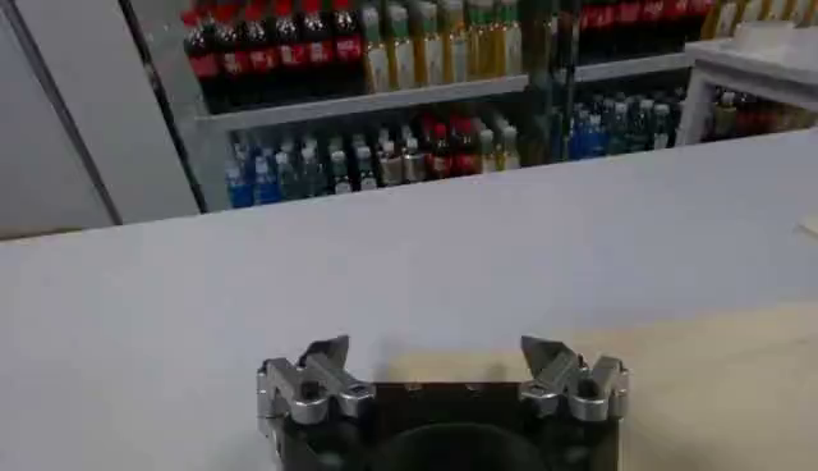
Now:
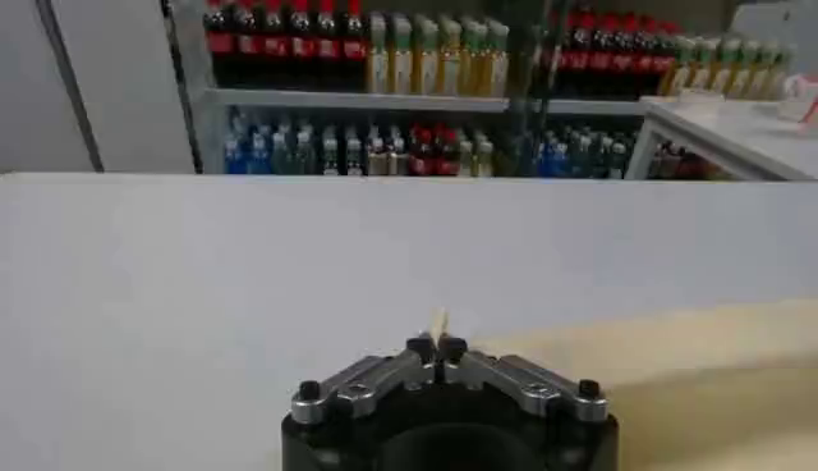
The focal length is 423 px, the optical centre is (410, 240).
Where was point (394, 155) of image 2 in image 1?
[408, 157]
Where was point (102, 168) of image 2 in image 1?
[119, 216]
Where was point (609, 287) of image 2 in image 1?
[744, 307]
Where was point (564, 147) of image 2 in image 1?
[597, 119]
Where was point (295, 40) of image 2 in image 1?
[283, 49]
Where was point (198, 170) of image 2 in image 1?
[201, 207]
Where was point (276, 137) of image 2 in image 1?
[279, 158]
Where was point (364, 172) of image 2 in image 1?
[379, 180]
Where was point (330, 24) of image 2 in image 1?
[318, 25]
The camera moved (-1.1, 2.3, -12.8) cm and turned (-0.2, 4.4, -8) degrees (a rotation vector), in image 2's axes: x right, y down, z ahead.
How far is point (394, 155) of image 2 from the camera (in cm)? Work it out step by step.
Same point in image 1: (408, 157)
Lens distortion: small
Corrected for the turn = (408, 157) rotated by (0.2, -4.4, 8) degrees = (387, 154)
Parallax in x = 387 − 394 = -7 px, too small to triangulate
Estimated depth ≈ 131.6 cm
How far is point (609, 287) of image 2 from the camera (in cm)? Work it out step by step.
Same point in image 1: (744, 307)
Lens distortion: small
Corrected for the turn = (744, 307) rotated by (0.2, -4.4, 8) degrees = (683, 343)
Parallax in x = 683 − 609 = 74 px
Pixels from centre = 683 − 410 = 273 px
Depth = (focal length × move right − pixels from centre × move ahead) / parallax = (423 × (-1.1) − 273 × (-12.8)) / 74 = (-465.3 − (-3494.4)) / 74 = 3029.1 / 74 = 40.9 cm
